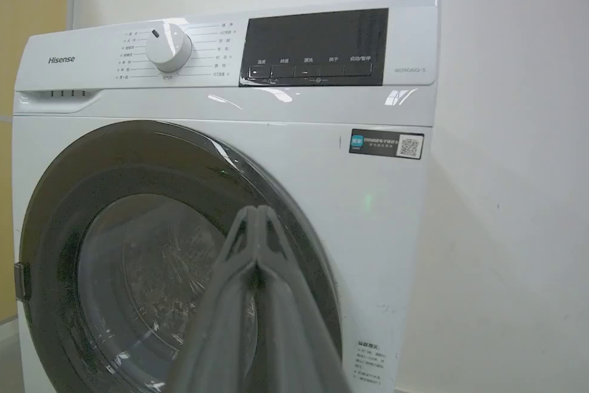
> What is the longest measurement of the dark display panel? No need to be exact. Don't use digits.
fifteen centimetres
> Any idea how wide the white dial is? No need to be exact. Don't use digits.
six centimetres
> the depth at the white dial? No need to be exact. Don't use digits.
thirty-five centimetres
